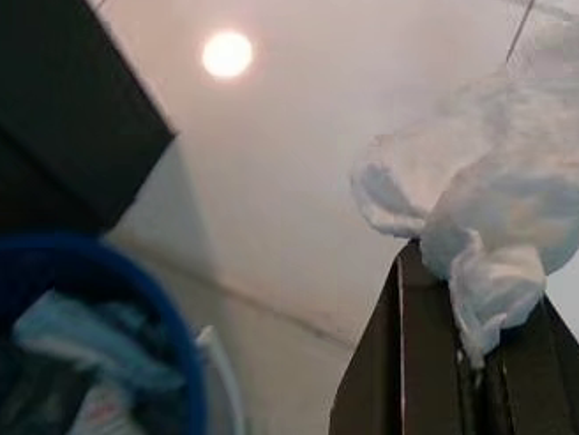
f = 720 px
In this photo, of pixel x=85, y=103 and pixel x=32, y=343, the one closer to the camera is pixel x=32, y=343.
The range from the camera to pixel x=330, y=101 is 936 mm.
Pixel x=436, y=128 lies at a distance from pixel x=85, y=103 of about 746 mm.
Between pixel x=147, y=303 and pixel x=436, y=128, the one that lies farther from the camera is pixel x=147, y=303.
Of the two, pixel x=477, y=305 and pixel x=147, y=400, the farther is pixel x=147, y=400.
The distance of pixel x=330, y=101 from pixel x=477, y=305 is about 874 mm.
